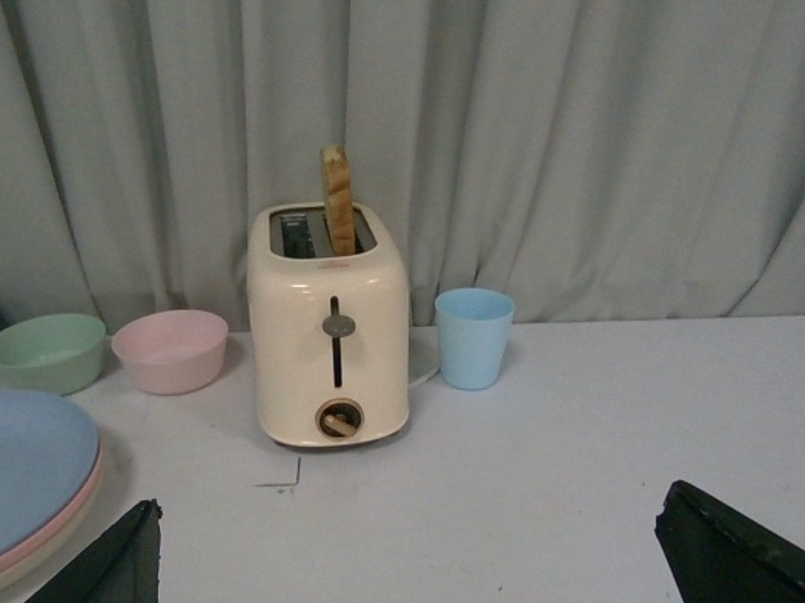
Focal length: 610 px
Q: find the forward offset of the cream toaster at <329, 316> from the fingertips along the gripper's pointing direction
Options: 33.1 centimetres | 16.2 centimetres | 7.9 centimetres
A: 33.1 centimetres
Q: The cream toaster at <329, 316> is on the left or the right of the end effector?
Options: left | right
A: left
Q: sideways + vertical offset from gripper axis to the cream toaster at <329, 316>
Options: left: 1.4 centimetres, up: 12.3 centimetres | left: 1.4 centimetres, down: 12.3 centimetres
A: left: 1.4 centimetres, down: 12.3 centimetres
